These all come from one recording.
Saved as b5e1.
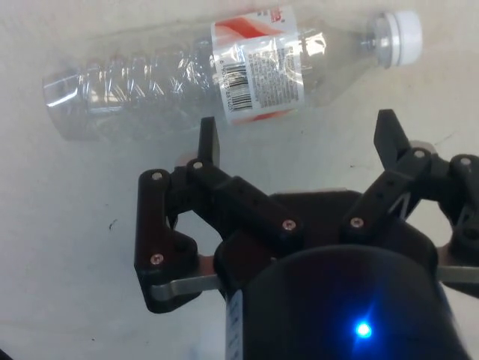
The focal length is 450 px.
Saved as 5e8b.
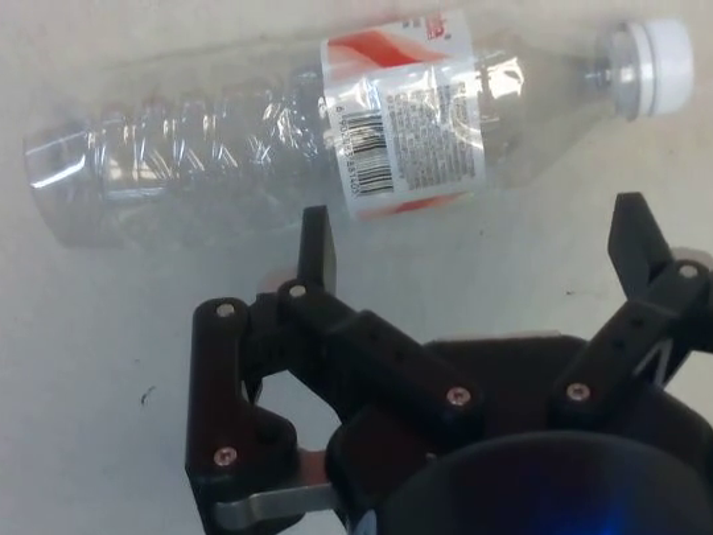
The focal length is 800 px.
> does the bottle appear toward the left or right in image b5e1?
left
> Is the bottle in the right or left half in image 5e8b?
left
